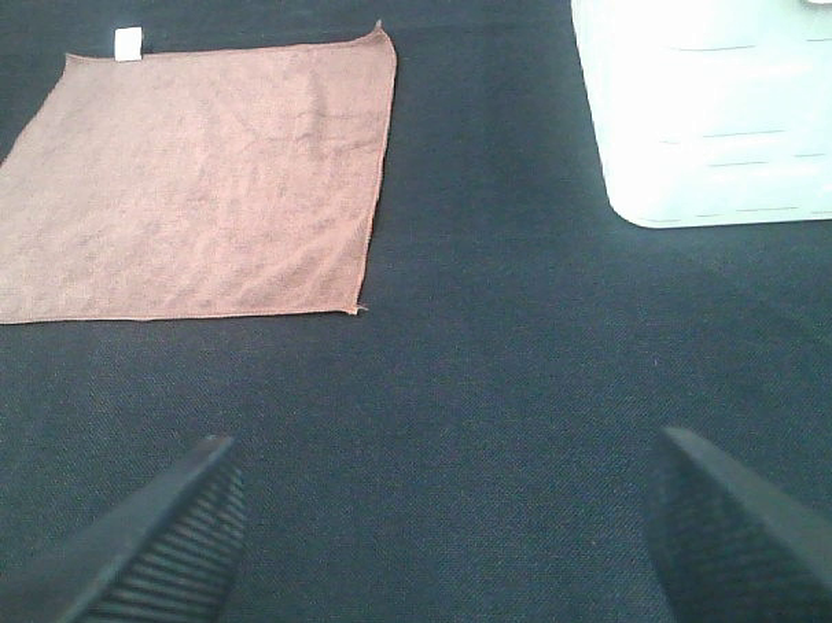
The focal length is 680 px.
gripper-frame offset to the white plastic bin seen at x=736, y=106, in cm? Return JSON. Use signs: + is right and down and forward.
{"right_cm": 16.6, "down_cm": -3.9, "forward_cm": 28.4}
